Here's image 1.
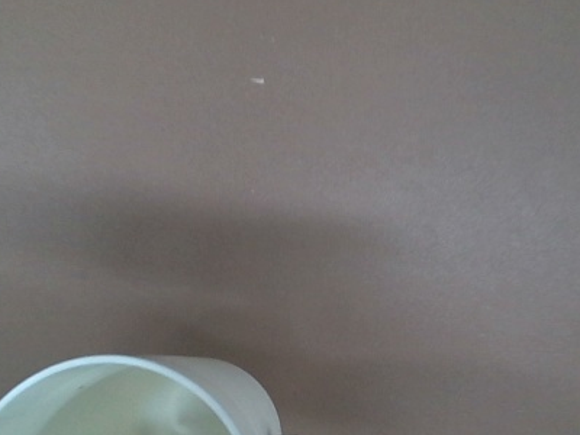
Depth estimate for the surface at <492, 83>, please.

From the viewpoint of this photo, the surface at <492, 83> is 10.4 inches away.

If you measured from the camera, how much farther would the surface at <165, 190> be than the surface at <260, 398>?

Relative to the camera, the surface at <165, 190> is deeper than the surface at <260, 398> by 3.4 inches.

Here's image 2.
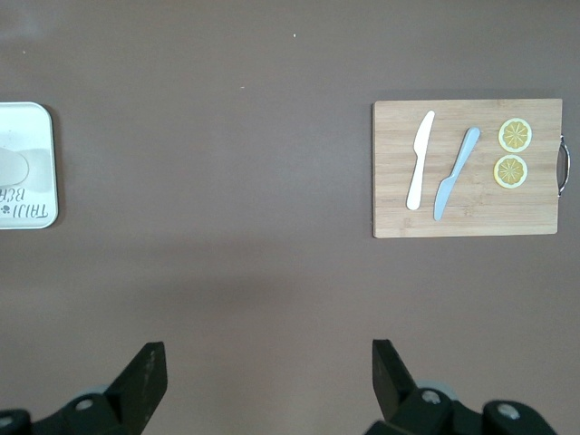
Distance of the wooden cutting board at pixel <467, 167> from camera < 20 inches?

no

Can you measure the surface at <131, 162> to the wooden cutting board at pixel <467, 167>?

The actual distance between the surface at <131, 162> and the wooden cutting board at pixel <467, 167> is close to 23.4 inches.

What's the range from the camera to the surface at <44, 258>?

The z-distance from the camera to the surface at <44, 258> is 24.9 inches.

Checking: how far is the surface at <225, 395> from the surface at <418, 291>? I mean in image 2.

The surface at <225, 395> and the surface at <418, 291> sit about 16.1 inches from each other.

